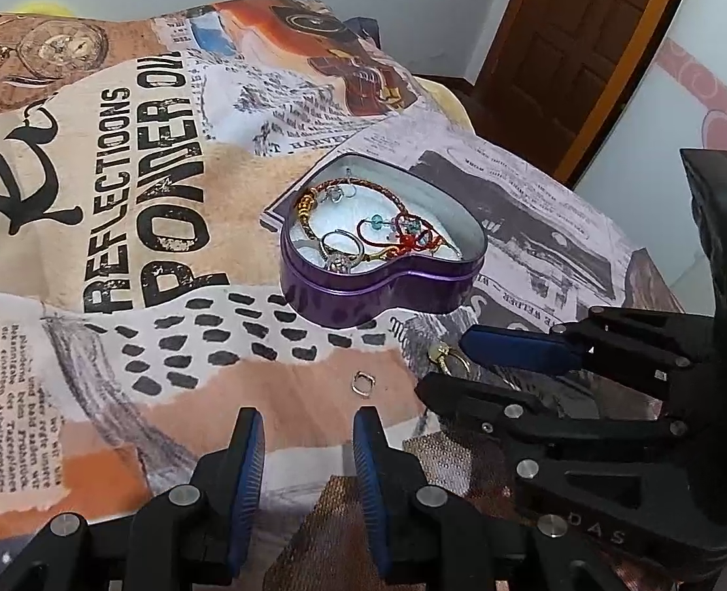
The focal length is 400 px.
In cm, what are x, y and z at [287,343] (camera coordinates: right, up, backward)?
(-3.2, -2.1, -17.1)

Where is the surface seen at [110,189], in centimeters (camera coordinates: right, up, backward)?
(-14.7, 6.6, -19.7)

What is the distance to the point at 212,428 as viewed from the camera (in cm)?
12.1

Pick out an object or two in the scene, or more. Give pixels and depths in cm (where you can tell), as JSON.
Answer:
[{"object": "wooden door", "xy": [591, 16]}, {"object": "bedspread", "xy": [114, 173], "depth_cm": 20.5}, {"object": "purple heart-shaped tin", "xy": [375, 284], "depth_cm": 17.4}, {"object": "small silver ring", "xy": [363, 382]}]

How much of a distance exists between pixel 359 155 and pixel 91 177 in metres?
0.165

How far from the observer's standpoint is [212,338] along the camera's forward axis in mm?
151

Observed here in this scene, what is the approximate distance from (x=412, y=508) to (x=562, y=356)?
10.9cm

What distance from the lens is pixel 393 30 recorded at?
1556 millimetres

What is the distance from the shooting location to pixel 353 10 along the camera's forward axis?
136.4 centimetres

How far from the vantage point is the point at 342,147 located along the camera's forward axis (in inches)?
11.12

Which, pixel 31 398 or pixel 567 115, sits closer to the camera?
pixel 31 398

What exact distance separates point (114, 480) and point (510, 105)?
2.239m

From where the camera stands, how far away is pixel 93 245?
169 millimetres

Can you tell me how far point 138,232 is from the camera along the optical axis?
0.173m

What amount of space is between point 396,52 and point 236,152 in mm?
1819

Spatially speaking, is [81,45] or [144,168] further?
[81,45]

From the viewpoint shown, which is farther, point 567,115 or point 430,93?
point 567,115

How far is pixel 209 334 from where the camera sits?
152 mm
